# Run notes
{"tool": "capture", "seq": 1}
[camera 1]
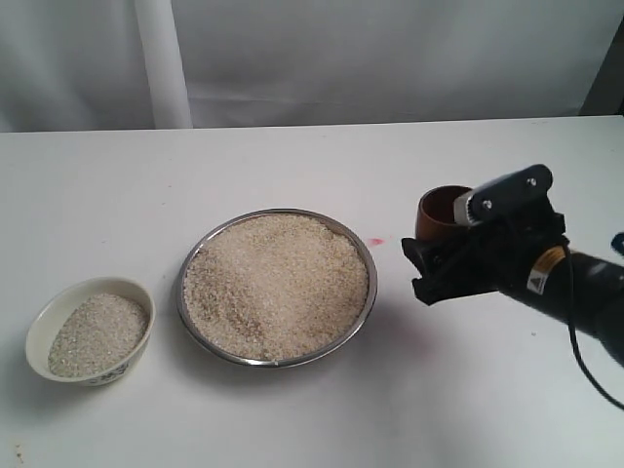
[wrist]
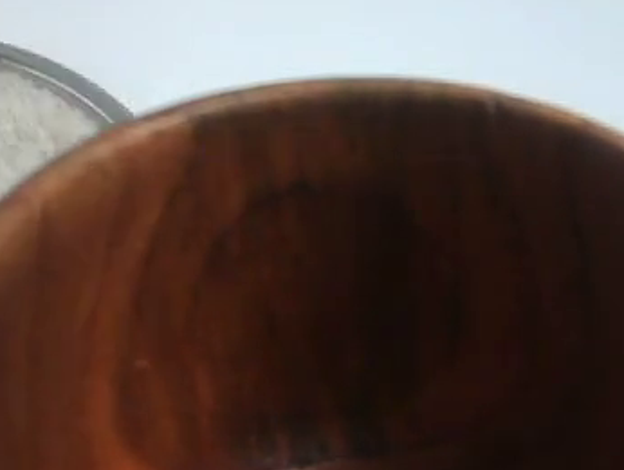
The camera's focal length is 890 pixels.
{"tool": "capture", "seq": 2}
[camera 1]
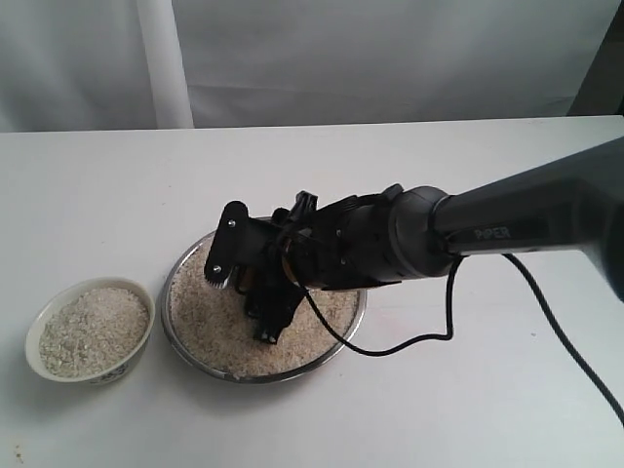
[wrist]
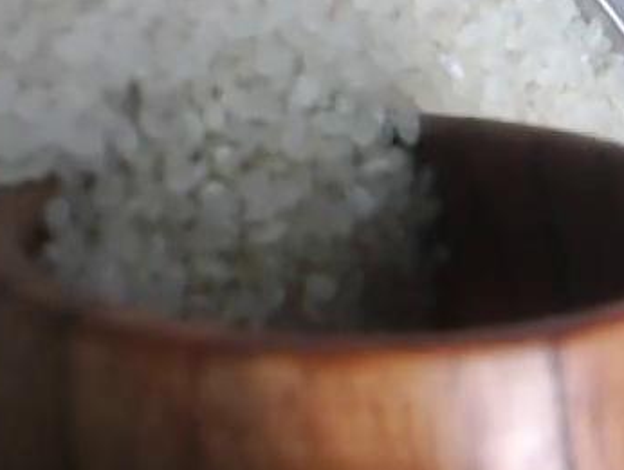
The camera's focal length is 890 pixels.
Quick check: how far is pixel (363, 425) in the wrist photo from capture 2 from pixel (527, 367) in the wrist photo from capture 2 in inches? 0.5 inches
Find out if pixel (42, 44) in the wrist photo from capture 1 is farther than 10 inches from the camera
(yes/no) yes
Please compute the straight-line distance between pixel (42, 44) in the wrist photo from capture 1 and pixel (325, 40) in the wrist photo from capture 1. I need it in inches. 4.5 inches
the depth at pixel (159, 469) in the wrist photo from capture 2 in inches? 2.5 inches
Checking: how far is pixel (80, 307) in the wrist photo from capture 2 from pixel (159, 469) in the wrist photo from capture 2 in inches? 0.5 inches
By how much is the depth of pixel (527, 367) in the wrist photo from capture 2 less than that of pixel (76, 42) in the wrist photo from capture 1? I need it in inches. 12.1 inches
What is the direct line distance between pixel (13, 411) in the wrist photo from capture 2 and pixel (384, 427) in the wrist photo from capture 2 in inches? 1.2 inches
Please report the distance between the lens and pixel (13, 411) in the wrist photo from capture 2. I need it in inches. 2.8 inches
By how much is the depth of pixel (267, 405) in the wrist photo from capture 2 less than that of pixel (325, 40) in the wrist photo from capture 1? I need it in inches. 12.6 inches
